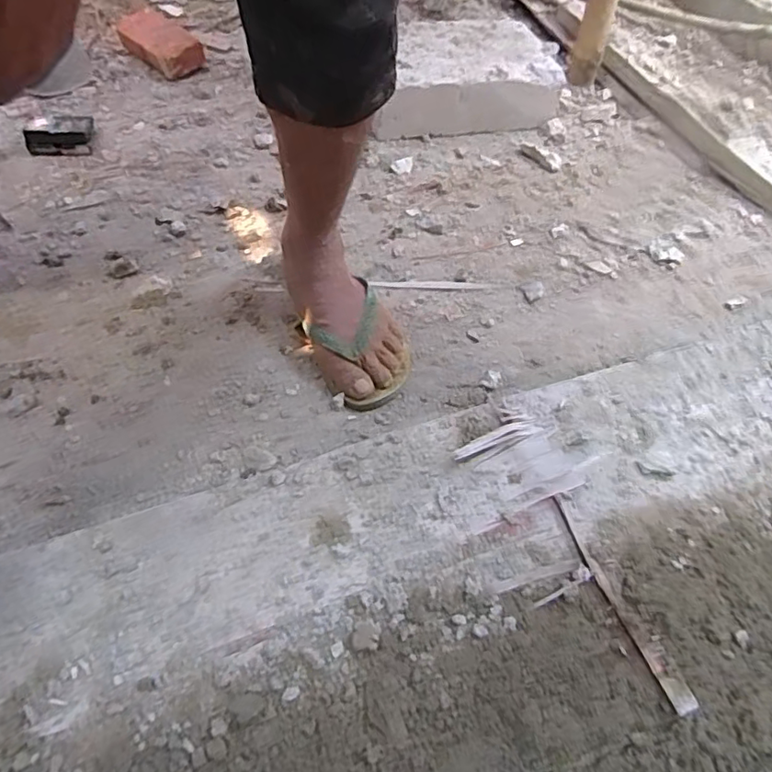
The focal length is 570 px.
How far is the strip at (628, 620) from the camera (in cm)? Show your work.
Opposite edges: (555, 494), (691, 713)
Real size ≈ 21.6 cm
Size in pixels = √((691 − 555)² + (713 − 494)²) = 258 px
Distance = focal length × real size / size in pixels = 570 × 21.6 / 258 = 47.7 cm
